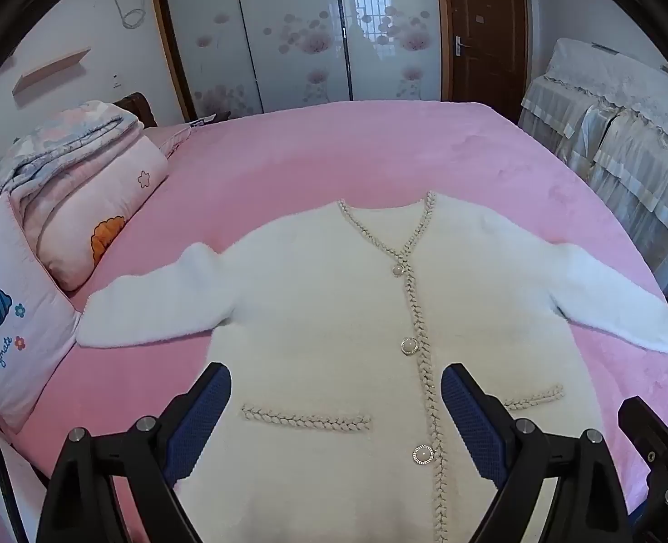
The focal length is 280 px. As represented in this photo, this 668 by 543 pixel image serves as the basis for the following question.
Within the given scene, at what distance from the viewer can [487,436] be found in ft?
0.217

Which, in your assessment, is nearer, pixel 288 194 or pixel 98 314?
pixel 98 314

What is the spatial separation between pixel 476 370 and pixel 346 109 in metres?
1.262

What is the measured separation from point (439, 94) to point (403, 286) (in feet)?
6.648

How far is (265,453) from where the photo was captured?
0.833 feet

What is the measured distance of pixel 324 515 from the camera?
20.2 centimetres

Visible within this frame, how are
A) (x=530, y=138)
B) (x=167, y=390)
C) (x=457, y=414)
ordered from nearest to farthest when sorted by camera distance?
(x=457, y=414) < (x=167, y=390) < (x=530, y=138)

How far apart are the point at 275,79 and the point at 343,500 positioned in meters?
2.307

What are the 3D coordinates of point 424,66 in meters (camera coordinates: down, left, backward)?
(-1.514, -0.655, -1.564)

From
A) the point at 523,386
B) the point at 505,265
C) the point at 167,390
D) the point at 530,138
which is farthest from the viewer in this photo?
the point at 530,138

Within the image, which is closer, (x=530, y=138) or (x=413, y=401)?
(x=413, y=401)

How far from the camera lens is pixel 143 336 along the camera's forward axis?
0.381m

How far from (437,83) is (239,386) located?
88.28 inches

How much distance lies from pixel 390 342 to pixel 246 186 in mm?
571

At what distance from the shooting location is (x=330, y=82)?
5.674 ft

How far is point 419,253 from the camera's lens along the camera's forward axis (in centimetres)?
44.3

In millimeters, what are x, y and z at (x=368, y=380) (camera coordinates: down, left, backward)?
(126, -41, -307)

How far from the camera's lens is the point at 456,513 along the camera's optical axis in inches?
7.18

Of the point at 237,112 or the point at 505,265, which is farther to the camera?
the point at 237,112

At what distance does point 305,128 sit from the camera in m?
1.014

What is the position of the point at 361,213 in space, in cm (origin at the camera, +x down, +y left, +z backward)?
(-11.4, -5.4, -53.6)

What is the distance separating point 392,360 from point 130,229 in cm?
79.4

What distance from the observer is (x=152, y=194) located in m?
0.811
